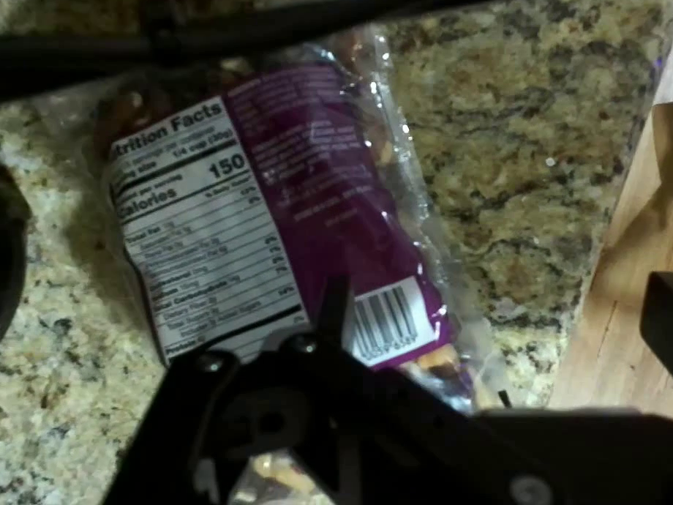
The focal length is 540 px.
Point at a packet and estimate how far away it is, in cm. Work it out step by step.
Pixel: (249, 162)
Edges: (137, 300), (426, 193)
Size in pixels = √((426 − 137)² + (300 − 193)²) = 308 px
Physical size ≈ 12.2 cm
Depth = focal length × physical size ÷ size in pixels = 540 × 12.2 ÷ 308 = 21.4 cm
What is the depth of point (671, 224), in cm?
103.6
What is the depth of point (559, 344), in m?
0.238
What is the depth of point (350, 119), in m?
0.215
